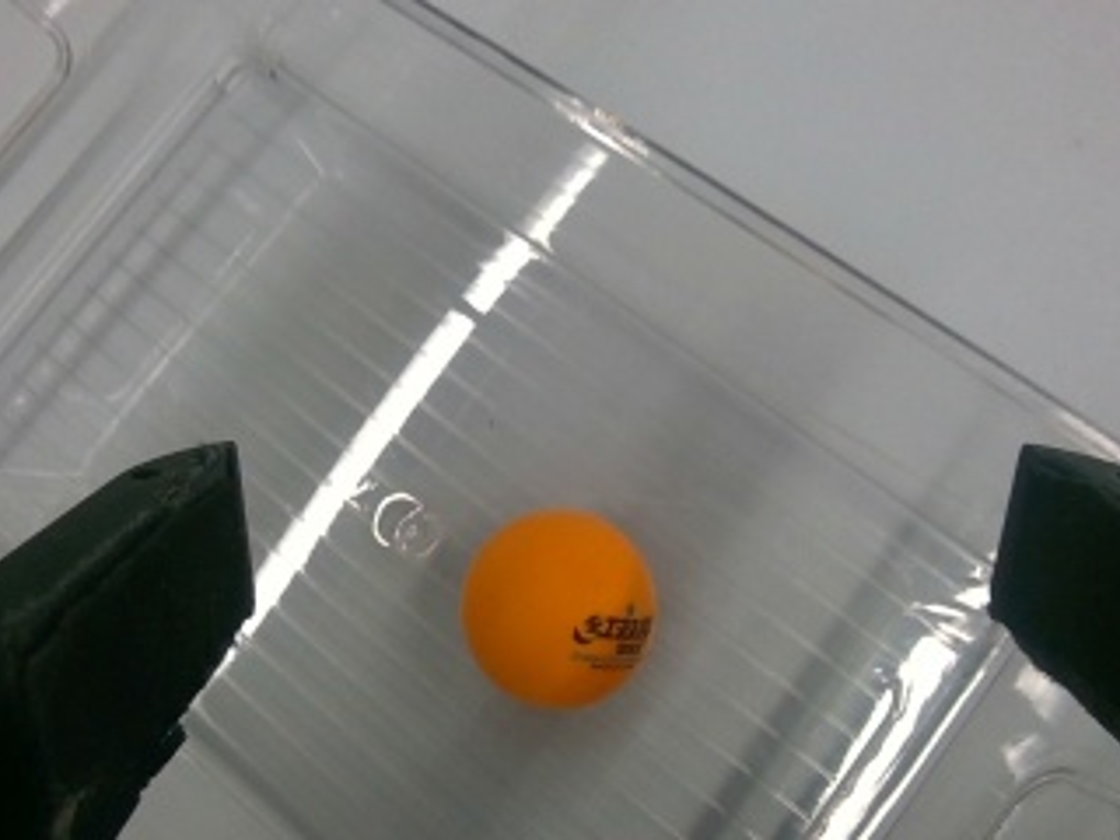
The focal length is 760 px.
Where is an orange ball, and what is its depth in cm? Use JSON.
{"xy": [561, 593], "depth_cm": 15.2}
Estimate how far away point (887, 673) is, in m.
0.18
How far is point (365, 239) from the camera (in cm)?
20.9
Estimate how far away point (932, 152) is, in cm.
19.7
